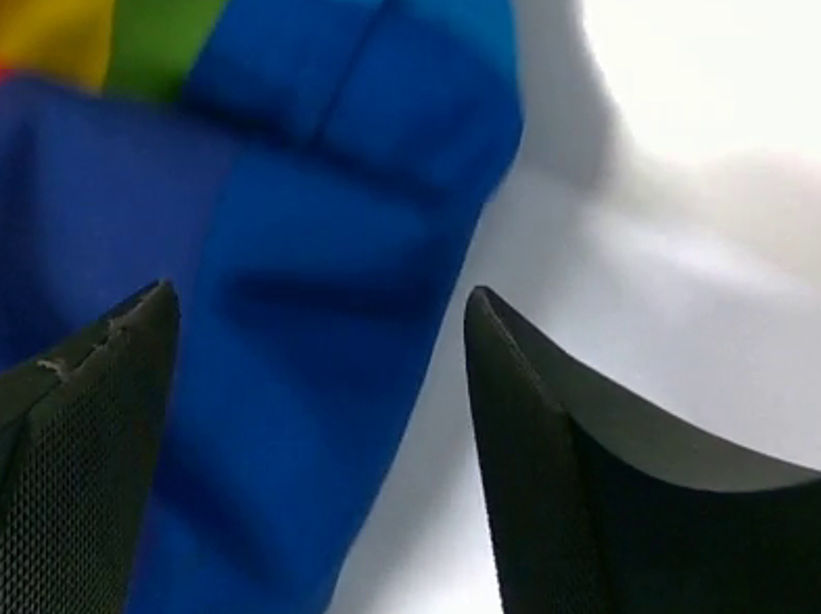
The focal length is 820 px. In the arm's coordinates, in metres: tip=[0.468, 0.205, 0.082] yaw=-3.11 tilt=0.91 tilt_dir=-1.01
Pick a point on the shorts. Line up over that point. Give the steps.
Shorts: pixel (270, 224)
Going straight down, the gripper lands at: (405, 271)
Offset right in the picture ≈ -0.021 m
Offset up in the picture ≈ 0.011 m
Picture right, in the arm's axes = (cos(yaw), sin(yaw)) = (cos(-3.11), sin(-3.11)) = (-1.000, -0.032)
Picture up, in the arm's axes = (-sin(yaw), cos(yaw)) = (0.032, -1.000)
Move = offset right × picture right + offset up × picture up = -0.021 × (-1.000, -0.032) + 0.011 × (0.032, -1.000) = (0.021, -0.010) m
Goal = tip + move = (0.468, 0.205) + (0.021, -0.010) = (0.489, 0.195) m
Distance to move = √(0.021² + (-0.010)²) = 0.023 m
Lined up already (within 0.02 m)? 0.023 ≥ 0.02, so no
